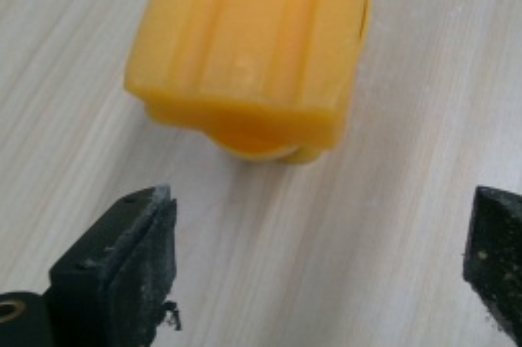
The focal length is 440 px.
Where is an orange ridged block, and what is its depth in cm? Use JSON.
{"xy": [242, 63], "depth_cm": 13.2}
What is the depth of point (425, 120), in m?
0.217
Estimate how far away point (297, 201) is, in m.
0.208
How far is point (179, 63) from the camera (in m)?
0.134
